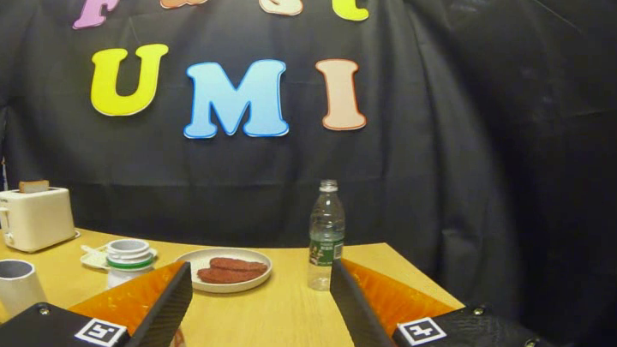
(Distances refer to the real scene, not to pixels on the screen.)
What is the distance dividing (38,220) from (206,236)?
1.671 ft

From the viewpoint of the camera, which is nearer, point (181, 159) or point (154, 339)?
point (154, 339)

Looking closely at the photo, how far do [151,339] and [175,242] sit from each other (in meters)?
0.838

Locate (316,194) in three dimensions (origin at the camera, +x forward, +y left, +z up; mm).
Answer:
(890, -27, -78)

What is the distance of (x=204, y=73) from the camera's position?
2.662ft

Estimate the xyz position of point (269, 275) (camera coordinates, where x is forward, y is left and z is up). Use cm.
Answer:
(52.1, 7.0, -23.3)

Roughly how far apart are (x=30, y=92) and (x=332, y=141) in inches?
47.70

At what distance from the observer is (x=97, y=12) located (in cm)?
70.6

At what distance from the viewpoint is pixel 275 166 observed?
86.3 cm

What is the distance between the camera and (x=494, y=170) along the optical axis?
2.536ft

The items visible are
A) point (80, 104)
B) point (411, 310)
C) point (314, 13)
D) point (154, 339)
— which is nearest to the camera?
point (154, 339)

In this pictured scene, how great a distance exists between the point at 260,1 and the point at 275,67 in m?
0.330

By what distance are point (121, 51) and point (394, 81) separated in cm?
99.3

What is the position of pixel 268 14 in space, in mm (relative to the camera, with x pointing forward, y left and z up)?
(850, 121, 653)

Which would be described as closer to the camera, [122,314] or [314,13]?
[122,314]

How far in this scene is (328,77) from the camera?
0.893 meters

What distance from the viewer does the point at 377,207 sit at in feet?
3.054

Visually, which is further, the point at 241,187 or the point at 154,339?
the point at 241,187

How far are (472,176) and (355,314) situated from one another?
87.8cm

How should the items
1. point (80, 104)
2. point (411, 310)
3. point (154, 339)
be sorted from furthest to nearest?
point (80, 104), point (411, 310), point (154, 339)

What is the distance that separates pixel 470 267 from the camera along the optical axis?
0.786m

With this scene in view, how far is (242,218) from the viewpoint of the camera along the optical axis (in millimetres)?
846

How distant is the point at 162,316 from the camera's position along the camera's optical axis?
0.087 m
